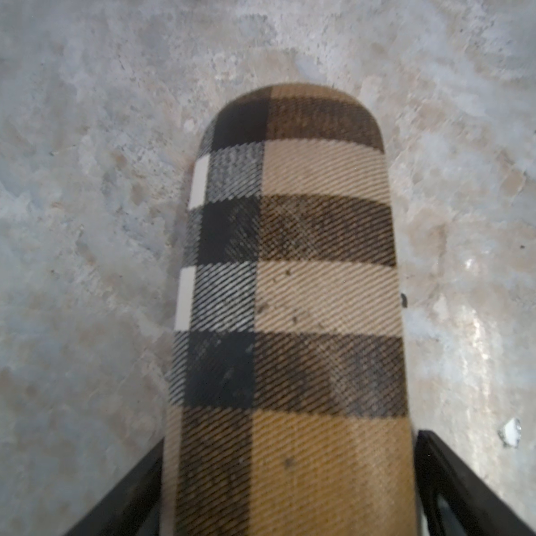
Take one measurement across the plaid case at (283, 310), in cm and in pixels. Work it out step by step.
Real size ≈ 5.8 cm
Opposite edges: (177, 310), (399, 310)
Size in the image = 399 - 177 = 222 px
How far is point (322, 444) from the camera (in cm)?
6.6
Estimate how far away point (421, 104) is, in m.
0.125
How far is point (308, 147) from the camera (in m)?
0.085
